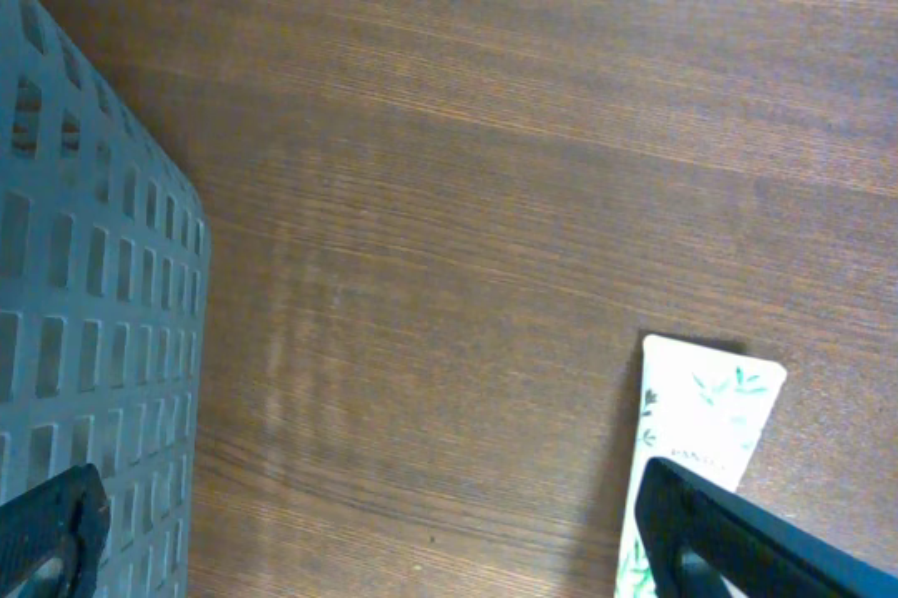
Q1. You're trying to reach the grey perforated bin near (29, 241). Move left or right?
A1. Left, as far as I can tell.

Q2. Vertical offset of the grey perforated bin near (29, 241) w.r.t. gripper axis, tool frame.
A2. You need 1.5 cm up.

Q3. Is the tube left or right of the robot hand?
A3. The answer is right.

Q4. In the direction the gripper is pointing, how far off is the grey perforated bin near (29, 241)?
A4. 8.7 cm in the pointing direction.

